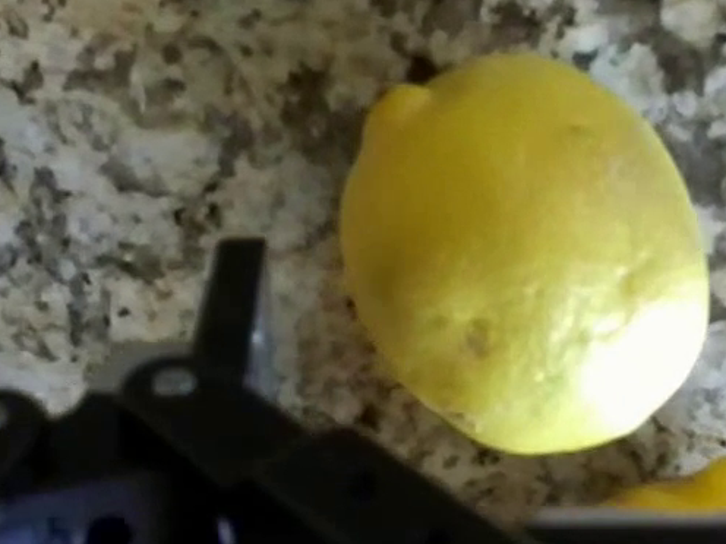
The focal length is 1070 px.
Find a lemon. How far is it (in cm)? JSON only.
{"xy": [517, 217], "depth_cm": 15.2}
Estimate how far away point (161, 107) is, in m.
0.21
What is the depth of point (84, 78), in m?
0.21
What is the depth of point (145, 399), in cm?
11.2
